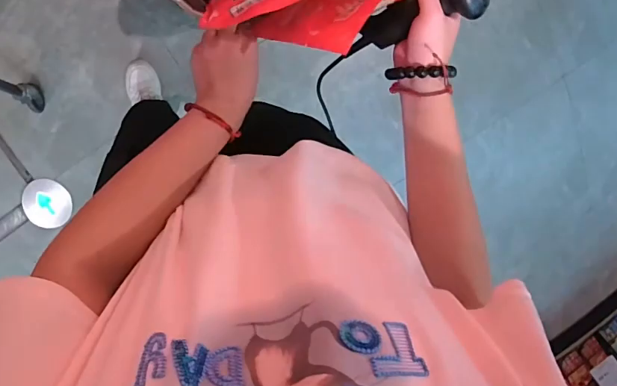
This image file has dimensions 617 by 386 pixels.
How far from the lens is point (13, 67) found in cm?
112.9

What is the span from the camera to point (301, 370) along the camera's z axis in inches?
8.15

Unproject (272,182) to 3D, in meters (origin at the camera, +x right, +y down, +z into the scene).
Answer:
(-0.029, -0.009, 0.379)

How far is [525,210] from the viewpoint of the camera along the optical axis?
1.721 metres

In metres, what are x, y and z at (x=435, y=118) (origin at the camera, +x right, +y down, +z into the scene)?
(0.118, -0.067, 0.406)

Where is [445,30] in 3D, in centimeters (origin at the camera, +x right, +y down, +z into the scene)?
(13.3, -14.6, 39.4)

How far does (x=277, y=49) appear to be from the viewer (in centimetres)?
129.9

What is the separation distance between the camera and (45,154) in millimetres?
1278

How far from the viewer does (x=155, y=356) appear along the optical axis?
20.2 cm

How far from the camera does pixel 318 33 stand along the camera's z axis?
370 mm

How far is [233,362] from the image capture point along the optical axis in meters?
0.213

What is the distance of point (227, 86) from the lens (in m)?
0.446
